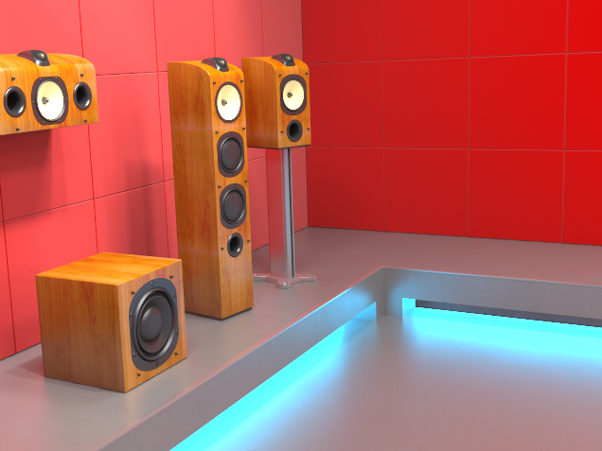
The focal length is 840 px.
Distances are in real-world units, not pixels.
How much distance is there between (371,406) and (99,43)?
1790 millimetres

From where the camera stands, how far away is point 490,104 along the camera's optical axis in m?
4.61

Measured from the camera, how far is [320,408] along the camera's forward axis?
123 inches

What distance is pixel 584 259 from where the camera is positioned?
4.23 m

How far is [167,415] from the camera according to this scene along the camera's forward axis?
257 centimetres

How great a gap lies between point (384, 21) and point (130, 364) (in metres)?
2.84

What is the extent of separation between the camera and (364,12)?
15.8 feet

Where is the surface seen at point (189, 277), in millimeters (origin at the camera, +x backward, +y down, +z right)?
(-3449, 215, -460)

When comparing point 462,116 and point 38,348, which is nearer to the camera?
point 38,348

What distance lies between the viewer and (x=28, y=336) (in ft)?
10.2

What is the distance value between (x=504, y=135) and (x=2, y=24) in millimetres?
2763

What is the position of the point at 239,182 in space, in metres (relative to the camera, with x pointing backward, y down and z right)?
(-3.39, -0.18, -0.25)

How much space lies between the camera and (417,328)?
403cm

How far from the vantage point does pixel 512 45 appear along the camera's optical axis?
4.51 m

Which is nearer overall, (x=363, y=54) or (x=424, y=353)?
(x=424, y=353)

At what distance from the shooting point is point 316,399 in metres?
3.22

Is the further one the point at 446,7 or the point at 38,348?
the point at 446,7

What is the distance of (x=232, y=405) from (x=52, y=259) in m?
0.91

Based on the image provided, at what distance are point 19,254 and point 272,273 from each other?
133 centimetres

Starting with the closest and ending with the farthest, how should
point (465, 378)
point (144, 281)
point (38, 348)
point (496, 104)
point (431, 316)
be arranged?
1. point (144, 281)
2. point (38, 348)
3. point (465, 378)
4. point (431, 316)
5. point (496, 104)

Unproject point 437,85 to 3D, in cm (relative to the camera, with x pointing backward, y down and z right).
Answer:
(-472, -78, 76)

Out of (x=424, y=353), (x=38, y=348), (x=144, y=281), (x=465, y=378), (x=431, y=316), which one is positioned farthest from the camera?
(x=431, y=316)

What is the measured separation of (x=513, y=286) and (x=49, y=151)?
2.16 metres
